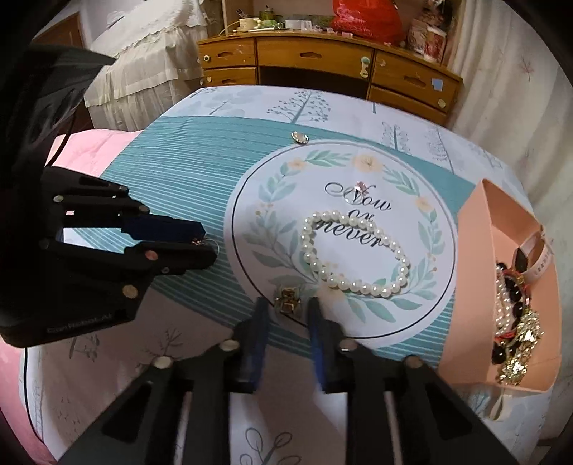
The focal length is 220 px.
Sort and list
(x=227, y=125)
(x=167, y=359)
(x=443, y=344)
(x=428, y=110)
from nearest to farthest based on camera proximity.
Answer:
(x=167, y=359)
(x=443, y=344)
(x=227, y=125)
(x=428, y=110)

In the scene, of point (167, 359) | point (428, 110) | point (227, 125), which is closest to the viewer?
point (167, 359)

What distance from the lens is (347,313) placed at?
0.425 feet

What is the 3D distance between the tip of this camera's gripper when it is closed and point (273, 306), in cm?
1.0

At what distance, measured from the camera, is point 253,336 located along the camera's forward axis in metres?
0.087

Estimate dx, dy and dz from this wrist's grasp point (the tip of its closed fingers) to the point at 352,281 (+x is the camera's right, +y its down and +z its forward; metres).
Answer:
(0.042, -0.014, 0.010)

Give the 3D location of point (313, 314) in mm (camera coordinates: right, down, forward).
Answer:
(13, 35, 108)

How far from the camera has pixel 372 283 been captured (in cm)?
13.9

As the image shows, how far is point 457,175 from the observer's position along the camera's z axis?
199mm

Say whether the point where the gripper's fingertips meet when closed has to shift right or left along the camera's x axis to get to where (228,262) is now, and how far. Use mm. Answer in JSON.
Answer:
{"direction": "left", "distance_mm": 42}

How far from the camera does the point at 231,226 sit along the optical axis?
0.535 ft

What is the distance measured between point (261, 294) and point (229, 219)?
0.067 metres

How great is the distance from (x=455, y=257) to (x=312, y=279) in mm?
127

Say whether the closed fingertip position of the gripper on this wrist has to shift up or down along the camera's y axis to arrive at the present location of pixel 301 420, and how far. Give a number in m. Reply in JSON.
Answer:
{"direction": "down", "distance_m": 0.064}

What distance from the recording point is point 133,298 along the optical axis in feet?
0.253

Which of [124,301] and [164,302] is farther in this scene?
[164,302]

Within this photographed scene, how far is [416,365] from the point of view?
0.062 metres

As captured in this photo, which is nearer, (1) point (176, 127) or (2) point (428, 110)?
(1) point (176, 127)

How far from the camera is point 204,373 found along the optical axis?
62 millimetres

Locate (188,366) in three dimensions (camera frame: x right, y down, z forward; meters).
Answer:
(-0.037, 0.045, 0.068)

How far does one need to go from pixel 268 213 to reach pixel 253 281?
0.185ft

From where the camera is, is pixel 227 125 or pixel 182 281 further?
pixel 227 125

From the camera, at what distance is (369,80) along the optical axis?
620 millimetres

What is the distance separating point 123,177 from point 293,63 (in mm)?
849

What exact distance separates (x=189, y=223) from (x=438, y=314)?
0.187m

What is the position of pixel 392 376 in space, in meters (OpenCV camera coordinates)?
(0.038, 0.047, 0.063)

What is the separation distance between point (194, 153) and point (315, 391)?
246mm
